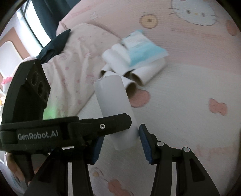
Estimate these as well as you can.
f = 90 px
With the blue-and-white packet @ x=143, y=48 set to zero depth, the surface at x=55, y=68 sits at 2.0 inches.
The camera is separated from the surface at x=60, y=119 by 2.1 inches.
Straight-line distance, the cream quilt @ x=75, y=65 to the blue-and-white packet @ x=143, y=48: 8.2 inches.
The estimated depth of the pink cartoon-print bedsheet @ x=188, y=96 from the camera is 6.2 inches.
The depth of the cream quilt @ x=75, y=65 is 10.0 inches.
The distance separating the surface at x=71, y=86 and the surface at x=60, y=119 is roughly 8.4 inches.
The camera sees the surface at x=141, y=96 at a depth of 8.2 inches.
